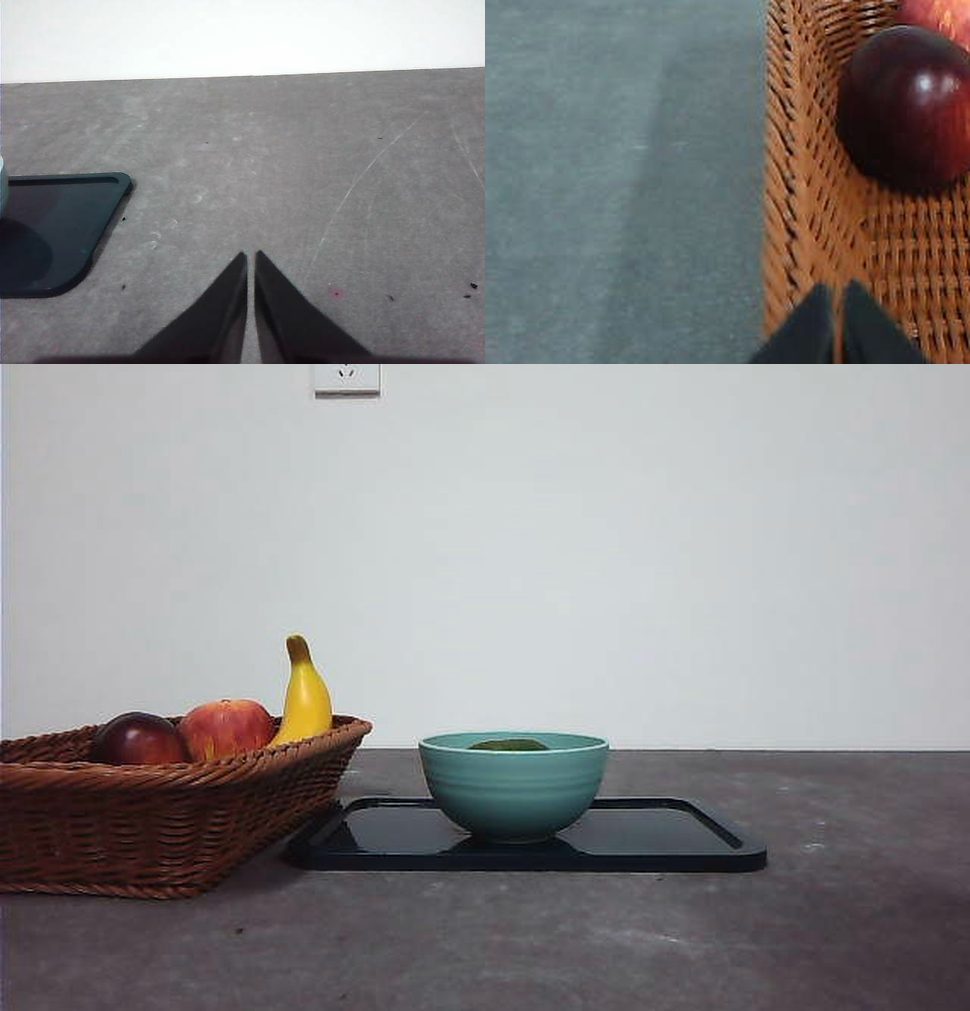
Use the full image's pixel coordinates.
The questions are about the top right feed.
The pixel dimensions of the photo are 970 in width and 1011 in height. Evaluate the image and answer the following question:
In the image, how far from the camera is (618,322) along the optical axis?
0.941 feet

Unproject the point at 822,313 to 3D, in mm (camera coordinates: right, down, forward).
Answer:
(13, 19, 110)

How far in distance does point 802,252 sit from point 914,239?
9.6cm

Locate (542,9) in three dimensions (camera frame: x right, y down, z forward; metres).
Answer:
(-0.115, -0.109, 0.499)

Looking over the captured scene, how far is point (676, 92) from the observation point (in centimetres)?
41.0

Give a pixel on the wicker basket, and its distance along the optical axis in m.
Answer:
(810, 223), 0.234 m

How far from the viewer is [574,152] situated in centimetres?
37.1

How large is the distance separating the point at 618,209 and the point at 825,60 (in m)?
0.119

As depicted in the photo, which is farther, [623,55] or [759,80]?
[623,55]

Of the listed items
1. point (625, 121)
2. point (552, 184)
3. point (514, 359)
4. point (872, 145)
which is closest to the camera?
point (514, 359)

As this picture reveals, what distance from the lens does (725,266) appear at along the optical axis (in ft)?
1.000

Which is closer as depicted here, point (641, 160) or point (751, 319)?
point (751, 319)

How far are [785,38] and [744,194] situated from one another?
0.230 feet

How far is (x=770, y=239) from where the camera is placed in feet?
0.739

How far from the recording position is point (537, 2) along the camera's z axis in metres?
0.509

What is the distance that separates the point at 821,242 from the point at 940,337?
58 mm

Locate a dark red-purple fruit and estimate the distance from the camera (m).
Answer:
[914, 107], 0.286 m

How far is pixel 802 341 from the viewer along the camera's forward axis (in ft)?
0.334

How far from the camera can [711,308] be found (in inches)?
11.32
